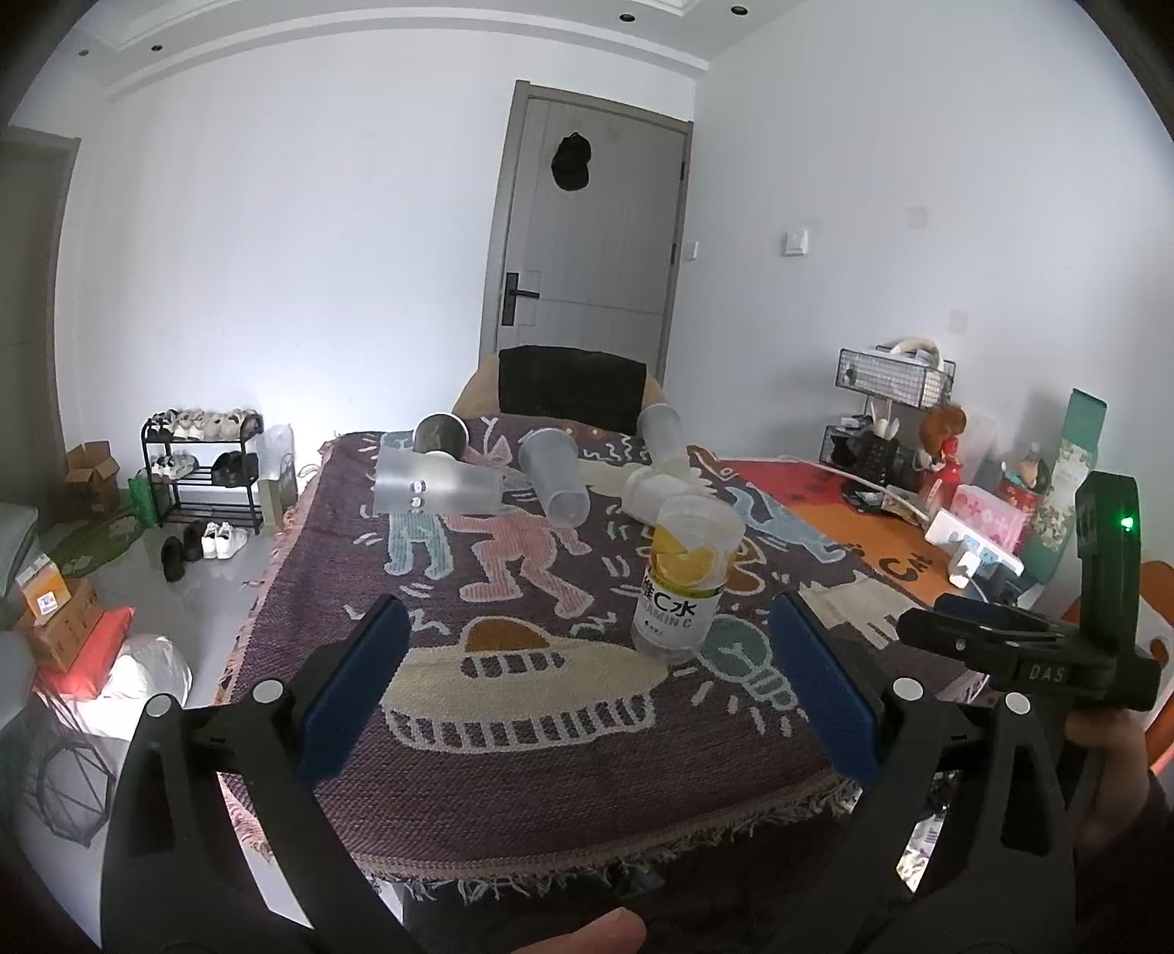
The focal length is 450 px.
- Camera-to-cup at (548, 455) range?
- ~60.1 cm
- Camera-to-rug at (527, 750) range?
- ~24.7 cm
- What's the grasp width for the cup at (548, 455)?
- ~6.4 cm
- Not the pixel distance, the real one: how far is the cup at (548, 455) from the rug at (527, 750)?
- ~40.6 cm
